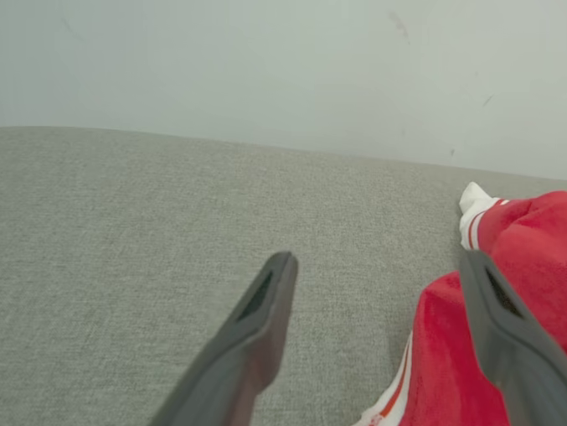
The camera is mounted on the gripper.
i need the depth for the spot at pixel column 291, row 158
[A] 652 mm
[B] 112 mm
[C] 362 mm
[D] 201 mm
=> [C]
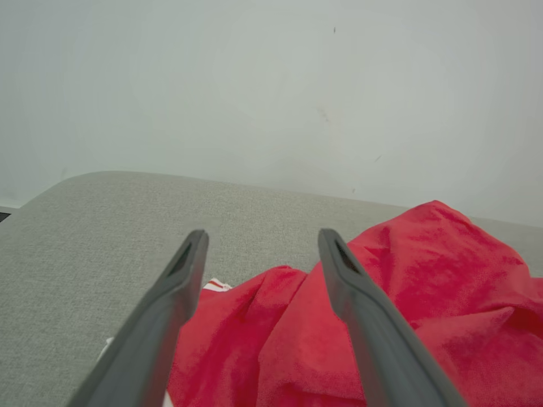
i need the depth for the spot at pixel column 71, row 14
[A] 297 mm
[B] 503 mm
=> [B]
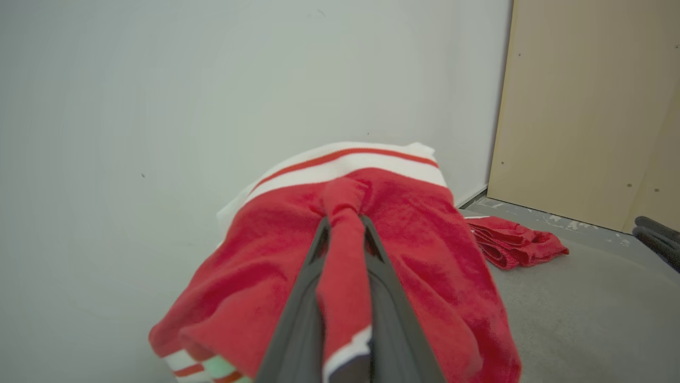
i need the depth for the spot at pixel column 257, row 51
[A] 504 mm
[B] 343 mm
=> [A]
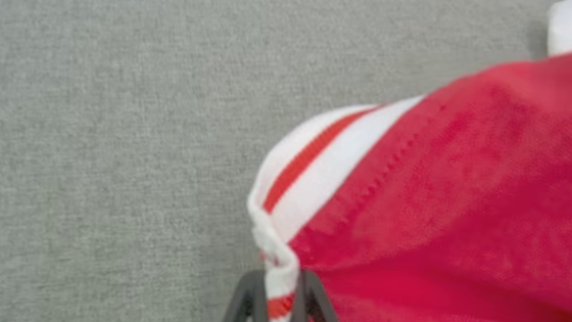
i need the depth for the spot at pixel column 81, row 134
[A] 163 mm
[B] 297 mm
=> [A]
